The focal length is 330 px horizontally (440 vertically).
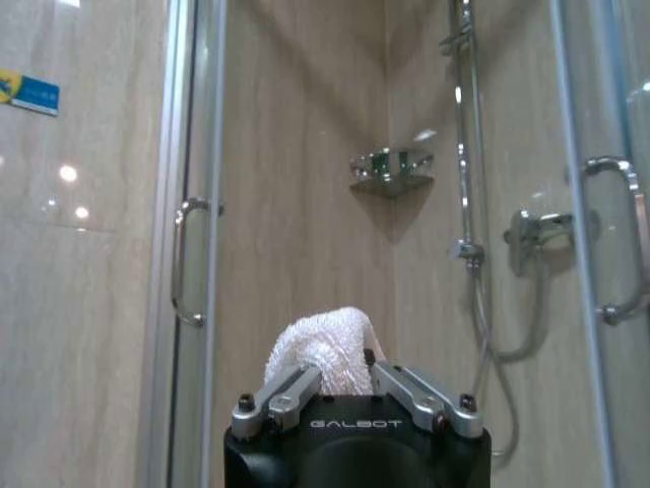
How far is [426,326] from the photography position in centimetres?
110.9

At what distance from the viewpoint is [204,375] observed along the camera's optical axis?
0.472 meters

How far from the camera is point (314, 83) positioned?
119.7 cm

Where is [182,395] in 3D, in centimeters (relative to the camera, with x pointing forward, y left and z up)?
(49.5, 21.8, -16.5)

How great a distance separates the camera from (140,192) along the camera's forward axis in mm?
854

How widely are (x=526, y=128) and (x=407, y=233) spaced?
0.463 metres

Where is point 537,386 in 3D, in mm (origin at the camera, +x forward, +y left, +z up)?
(793, -509, -249)

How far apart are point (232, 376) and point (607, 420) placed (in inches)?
31.81

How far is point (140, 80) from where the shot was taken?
0.893m

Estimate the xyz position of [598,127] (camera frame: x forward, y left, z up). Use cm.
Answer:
(38.5, -31.8, 10.7)

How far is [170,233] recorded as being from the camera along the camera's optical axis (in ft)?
2.666

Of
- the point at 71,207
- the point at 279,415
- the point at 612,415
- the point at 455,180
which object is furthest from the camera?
the point at 455,180

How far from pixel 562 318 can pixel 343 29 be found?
1.056 metres

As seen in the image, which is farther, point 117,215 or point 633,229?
point 117,215

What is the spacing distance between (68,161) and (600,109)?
1.024 metres

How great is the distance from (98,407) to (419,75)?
124.0cm

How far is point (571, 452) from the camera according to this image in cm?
72.1

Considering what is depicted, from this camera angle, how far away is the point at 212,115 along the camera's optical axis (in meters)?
0.539

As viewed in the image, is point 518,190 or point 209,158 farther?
point 518,190

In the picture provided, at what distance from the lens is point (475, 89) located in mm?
991

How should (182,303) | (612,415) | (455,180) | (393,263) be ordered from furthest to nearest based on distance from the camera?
(393,263) > (455,180) > (182,303) > (612,415)

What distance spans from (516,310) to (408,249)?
42.0cm

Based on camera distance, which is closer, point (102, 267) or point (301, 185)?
point (102, 267)
